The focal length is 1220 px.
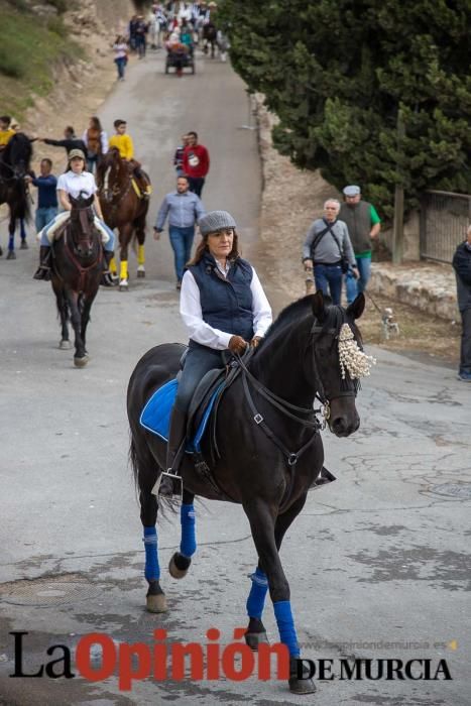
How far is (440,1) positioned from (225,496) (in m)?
15.3

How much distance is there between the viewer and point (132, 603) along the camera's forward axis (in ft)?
29.6

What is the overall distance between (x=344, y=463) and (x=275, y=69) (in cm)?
1342

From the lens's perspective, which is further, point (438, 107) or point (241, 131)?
point (241, 131)

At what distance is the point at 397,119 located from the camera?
22469 millimetres

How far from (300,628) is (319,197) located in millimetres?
23059

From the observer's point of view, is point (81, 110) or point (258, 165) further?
point (81, 110)

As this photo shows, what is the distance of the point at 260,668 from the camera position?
25.4 ft

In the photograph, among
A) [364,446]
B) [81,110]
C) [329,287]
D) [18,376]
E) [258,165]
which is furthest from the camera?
[81,110]

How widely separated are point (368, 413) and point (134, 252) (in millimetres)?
11989

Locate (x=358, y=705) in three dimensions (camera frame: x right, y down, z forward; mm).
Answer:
(729, 2089, 7230)

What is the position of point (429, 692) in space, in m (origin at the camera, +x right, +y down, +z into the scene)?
(1.18, 2.06, 7.42)

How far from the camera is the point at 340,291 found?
19.7m

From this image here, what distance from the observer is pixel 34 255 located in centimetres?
2653

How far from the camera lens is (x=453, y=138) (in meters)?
21.8

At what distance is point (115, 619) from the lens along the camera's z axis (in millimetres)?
8664

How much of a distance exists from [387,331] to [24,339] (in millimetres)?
5809

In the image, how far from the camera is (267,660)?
7816mm

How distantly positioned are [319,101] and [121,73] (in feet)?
91.9

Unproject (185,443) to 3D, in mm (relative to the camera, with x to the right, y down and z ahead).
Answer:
(-346, 619, 8359)

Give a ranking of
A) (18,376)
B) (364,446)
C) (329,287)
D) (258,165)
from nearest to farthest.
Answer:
(364,446), (18,376), (329,287), (258,165)

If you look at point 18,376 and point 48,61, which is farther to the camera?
point 48,61

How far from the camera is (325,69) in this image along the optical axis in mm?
24719
